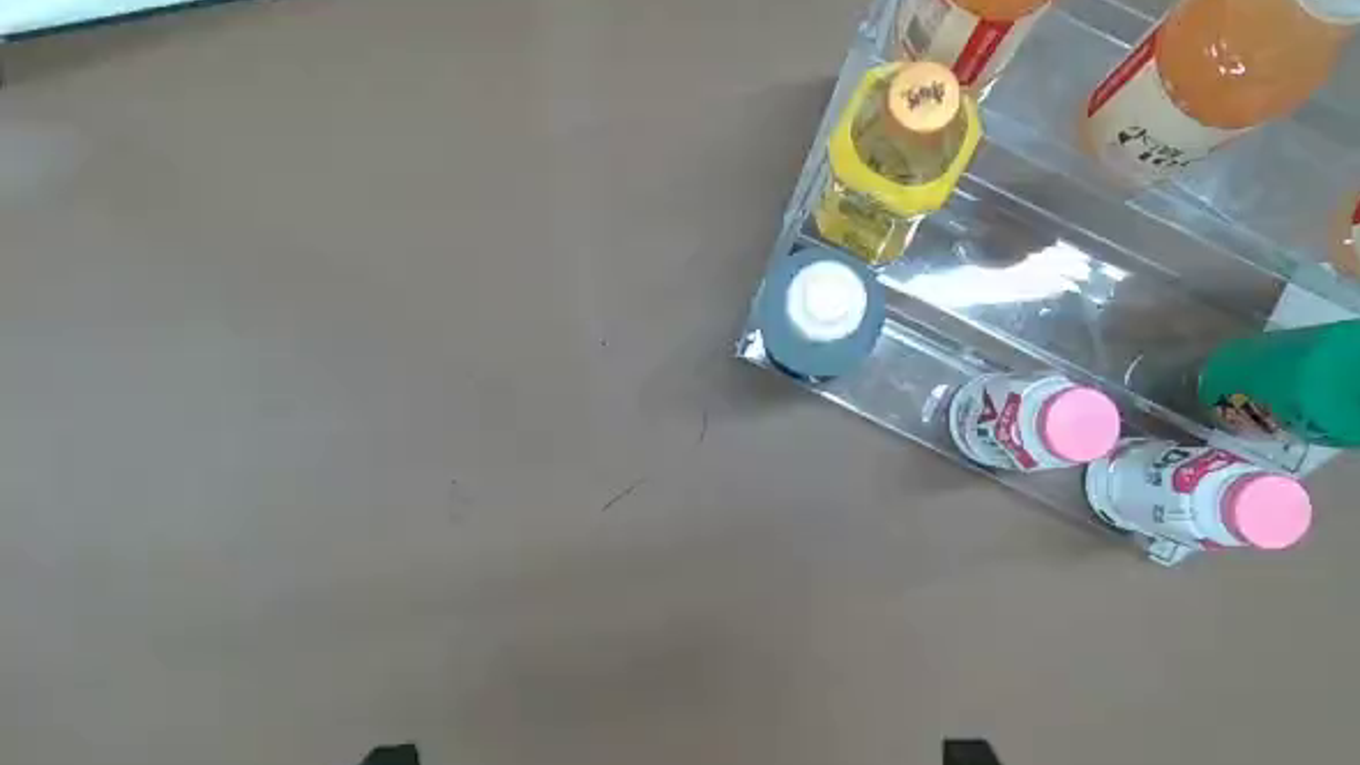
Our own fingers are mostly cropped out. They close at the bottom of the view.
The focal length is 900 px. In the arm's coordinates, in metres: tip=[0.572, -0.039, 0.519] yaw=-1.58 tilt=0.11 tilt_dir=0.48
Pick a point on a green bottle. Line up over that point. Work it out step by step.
Green bottle: at (1354, 383)
Going straight down, the gripper lands at: (768, 495)
Error right in the image: about 0.284 m
Error up in the image: about 0.073 m
Image right, in the arm's axes = (cos(yaw), sin(yaw)) = (cos(-1.58), sin(-1.58)) = (-0.009, -1.000)
Image up, in the arm's axes = (-sin(yaw), cos(yaw)) = (1.000, -0.009)
Move = error right * image right + error up * image up = 0.284 * (-0.009, -1.000) + 0.073 * (1.000, -0.009) = (0.070, -0.285) m
Goal = tip + move = (0.572, -0.039) + (0.070, -0.285) = (0.642, -0.324) m
Length of the move = sqrt(0.070^2 + (-0.285)^2) = 0.293 m
Lined up already (within 0.02 m)? 0.293 >= 0.02, so no
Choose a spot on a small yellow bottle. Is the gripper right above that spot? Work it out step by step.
Small yellow bottle: at (909, 132)
Going straight down, the gripper lands at: (768, 495)
Error right in the image: about 0.064 m
Error up in the image: about 0.170 m
Image right, in the arm's axes = (cos(yaw), sin(yaw)) = (cos(-1.58), sin(-1.58)) = (-0.009, -1.000)
Image up, in the arm's axes = (-sin(yaw), cos(yaw)) = (1.000, -0.009)
Move = error right * image right + error up * image up = 0.064 * (-0.009, -1.000) + 0.170 * (1.000, -0.009) = (0.169, -0.066) m
Goal = tip + move = (0.572, -0.039) + (0.169, -0.066) = (0.741, -0.105) m
Length of the move = sqrt(0.169^2 + (-0.066)^2) = 0.181 m
Lined up (within 0.02 m)? 0.181 >= 0.02, so no
